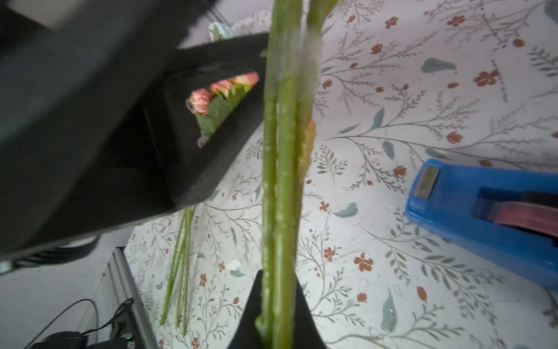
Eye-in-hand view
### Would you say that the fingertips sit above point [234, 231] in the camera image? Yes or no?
No.

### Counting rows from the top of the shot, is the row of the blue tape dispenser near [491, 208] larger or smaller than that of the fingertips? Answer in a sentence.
The row number is smaller for the blue tape dispenser near [491, 208].

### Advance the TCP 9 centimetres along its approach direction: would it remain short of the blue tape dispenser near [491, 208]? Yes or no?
no

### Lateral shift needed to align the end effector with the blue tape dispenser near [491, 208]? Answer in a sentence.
With respect to the gripper tips, the lateral displacement of the blue tape dispenser near [491, 208] is 13.7 centimetres right.

